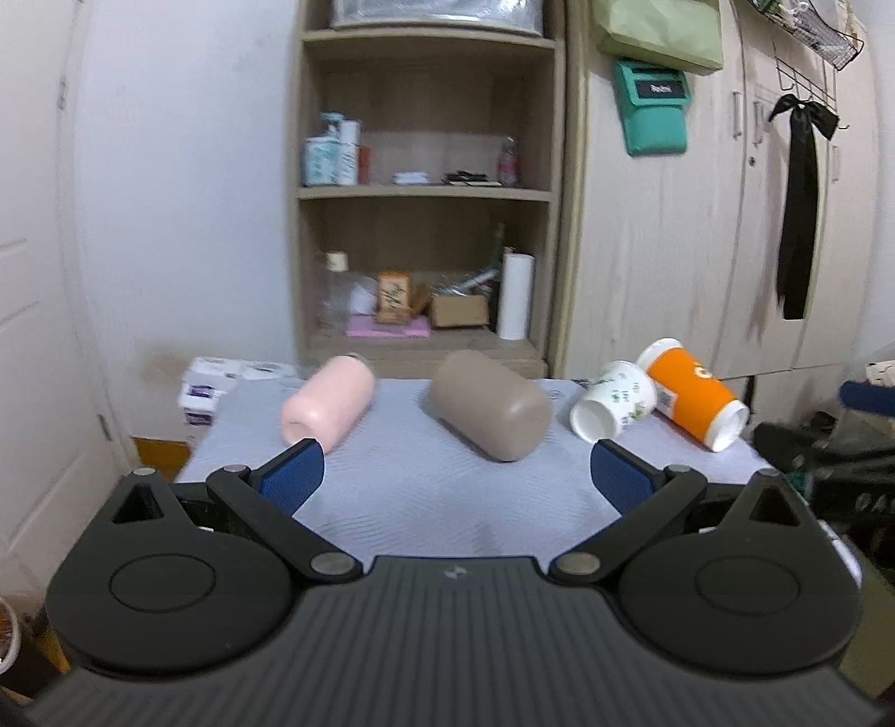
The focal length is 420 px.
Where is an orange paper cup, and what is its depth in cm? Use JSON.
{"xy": [694, 394], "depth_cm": 39.4}
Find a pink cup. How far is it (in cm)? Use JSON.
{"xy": [328, 405], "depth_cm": 35.4}
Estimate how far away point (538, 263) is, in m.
0.80
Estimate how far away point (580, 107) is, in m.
0.61
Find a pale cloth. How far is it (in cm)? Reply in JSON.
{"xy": [403, 492], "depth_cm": 32.5}
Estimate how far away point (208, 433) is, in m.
0.37
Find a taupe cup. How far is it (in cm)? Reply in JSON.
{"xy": [489, 411], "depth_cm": 35.3}
